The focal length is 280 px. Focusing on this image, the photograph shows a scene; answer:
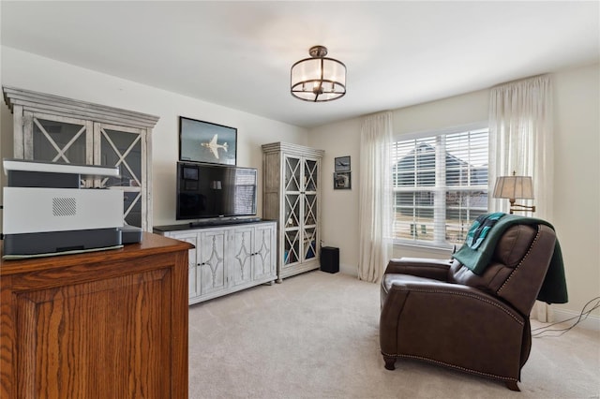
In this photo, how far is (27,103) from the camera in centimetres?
207

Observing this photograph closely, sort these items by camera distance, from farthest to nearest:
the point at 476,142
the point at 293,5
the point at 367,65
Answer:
the point at 476,142
the point at 367,65
the point at 293,5

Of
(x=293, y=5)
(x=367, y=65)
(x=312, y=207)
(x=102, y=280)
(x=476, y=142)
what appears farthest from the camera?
(x=312, y=207)

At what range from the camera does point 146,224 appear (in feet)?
8.68

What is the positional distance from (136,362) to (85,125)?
2228 mm

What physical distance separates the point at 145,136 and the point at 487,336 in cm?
320

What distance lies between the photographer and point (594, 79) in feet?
8.49

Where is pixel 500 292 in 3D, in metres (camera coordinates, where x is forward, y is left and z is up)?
(1.80, -1.29, -0.60)

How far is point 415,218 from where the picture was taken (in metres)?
3.87

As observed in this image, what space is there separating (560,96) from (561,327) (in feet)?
7.30

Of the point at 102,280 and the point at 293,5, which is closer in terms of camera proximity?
the point at 102,280

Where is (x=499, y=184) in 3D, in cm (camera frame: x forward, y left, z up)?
(264, -189, 15)

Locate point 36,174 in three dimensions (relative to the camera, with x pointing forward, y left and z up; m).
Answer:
(0.79, 0.75, 0.07)

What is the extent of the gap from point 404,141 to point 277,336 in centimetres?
304

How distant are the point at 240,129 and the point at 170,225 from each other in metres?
1.65

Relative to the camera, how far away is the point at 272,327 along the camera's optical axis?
258cm

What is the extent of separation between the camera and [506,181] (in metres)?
2.58

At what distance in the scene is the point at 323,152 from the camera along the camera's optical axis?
473cm

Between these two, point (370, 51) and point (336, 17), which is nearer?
point (336, 17)

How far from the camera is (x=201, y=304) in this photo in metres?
3.11

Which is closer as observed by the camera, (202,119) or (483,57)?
(483,57)

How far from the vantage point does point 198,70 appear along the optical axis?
275 centimetres

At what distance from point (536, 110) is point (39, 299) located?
3895 millimetres
